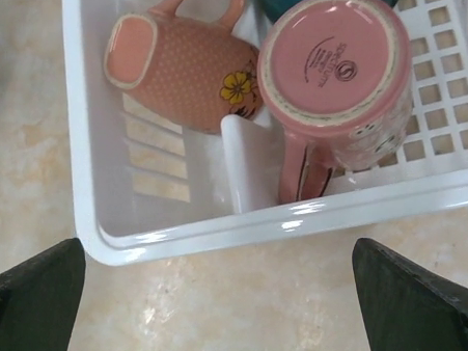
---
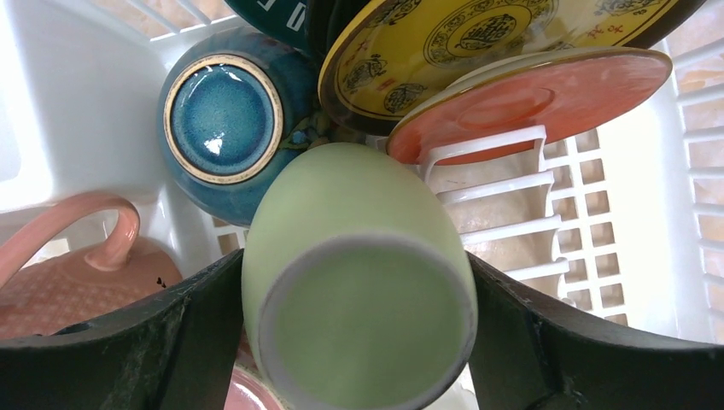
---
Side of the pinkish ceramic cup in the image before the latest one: right.
